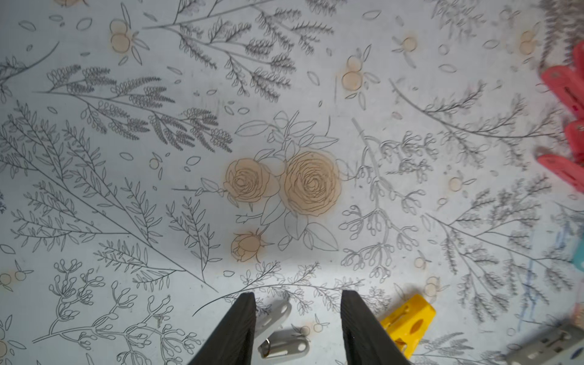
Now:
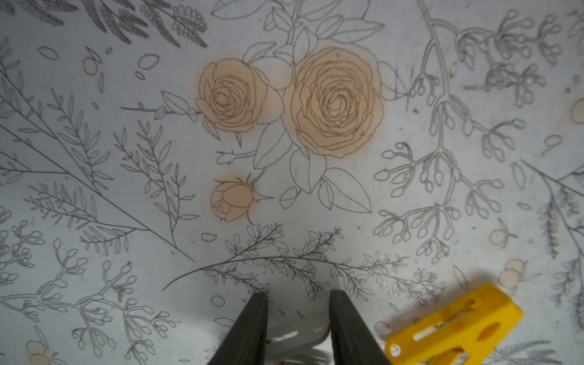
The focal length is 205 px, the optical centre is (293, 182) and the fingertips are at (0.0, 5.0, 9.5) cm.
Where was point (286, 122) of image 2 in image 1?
[282, 195]
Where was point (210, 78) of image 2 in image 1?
[233, 169]
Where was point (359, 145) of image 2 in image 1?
[327, 208]
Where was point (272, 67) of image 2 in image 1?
[272, 163]
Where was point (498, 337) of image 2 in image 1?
[422, 329]
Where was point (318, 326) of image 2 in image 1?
[306, 334]
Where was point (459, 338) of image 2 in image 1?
[399, 333]
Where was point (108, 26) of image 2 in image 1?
[168, 140]
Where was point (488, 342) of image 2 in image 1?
[416, 334]
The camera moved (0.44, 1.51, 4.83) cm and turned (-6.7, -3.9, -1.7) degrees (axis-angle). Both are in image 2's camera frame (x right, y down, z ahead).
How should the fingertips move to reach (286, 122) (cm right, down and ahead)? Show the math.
Match in image 1: (282, 195)
Lens distortion: small, but non-square pixels can throw off triangulation
Depth by eye ≈ 8.3 cm
Right of the camera = (x - centre x) × depth / focal length = (286 - 293) × 8.3 / 205 = -0.3 cm
Down from the camera = (y - centre y) × depth / focal length = (122 - 182) × 8.3 / 205 = -2.4 cm
Offset = (right, down, depth) - fingertips = (-0.3, -2.4, 8.3) - (0.0, 5.0, 9.5) = (-0.3, -7.4, -1.2) cm
If I closed now, would that point be between the fingertips? no
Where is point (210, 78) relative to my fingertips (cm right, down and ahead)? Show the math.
Match in image 1: (233, 169)
Lens distortion: small
Without the rotation = (233, 169) rotated by (6.7, 3.9, 1.7) degrees = (248, 143)
Parallax in y = 143 - 78 = 65 px
Pixels from centre = 143 - 182 = -39 px
Depth = (focal length × move down - pixels from centre × move ahead) / parallax = (205 × 1.51 - (-39) × 4.83) / 65 = (309.55 - (-188.37)) / 65 = 497.92 / 65 = 7.7 cm
Right of the camera ≈ -3.1 cm
Down from the camera ≈ -3.7 cm
Offset = (right, down, depth) - fingertips = (-3.1, -3.7, 7.7) - (0.0, 5.0, 9.5) = (-3.1, -8.7, -1.8) cm
If I closed now, would that point be between the fingertips? no
